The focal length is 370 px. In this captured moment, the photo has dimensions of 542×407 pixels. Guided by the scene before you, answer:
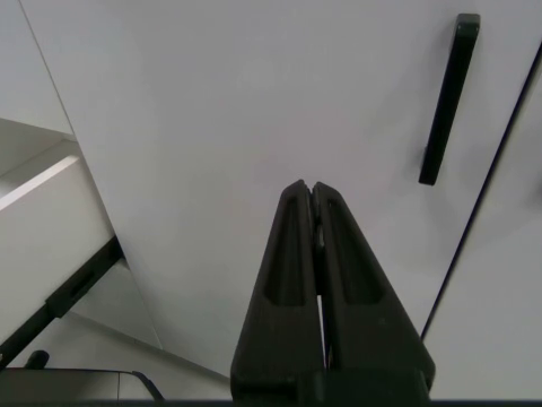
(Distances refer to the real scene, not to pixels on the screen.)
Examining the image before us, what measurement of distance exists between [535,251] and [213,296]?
35.8 cm

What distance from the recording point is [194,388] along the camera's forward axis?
0.655 m

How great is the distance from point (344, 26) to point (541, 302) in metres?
0.257

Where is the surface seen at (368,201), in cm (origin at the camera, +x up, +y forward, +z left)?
(0.1, 29.2, -7.8)

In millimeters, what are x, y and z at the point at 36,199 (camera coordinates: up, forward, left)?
(4, 395, 248)

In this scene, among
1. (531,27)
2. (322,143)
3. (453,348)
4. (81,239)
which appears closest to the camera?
(531,27)

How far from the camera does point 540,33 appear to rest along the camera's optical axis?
0.185 m

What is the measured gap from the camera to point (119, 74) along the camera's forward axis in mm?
315

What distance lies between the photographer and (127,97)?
0.329 meters

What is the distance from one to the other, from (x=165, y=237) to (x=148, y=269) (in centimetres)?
9.3

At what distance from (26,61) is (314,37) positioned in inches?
11.43

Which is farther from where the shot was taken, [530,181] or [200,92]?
[200,92]

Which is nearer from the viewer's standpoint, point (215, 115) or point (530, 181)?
point (530, 181)

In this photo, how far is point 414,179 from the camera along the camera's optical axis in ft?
0.869

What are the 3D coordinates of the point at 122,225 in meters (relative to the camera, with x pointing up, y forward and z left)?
(-0.028, 0.465, 0.186)

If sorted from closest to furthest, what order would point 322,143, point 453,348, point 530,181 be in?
point 530,181 → point 322,143 → point 453,348

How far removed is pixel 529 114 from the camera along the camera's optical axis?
0.677ft

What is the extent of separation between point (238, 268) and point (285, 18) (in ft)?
0.895

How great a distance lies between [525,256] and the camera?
25.9cm

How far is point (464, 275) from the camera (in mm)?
296

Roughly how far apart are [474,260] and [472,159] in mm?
90

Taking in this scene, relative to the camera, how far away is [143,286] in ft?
1.781

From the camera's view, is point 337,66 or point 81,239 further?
point 81,239
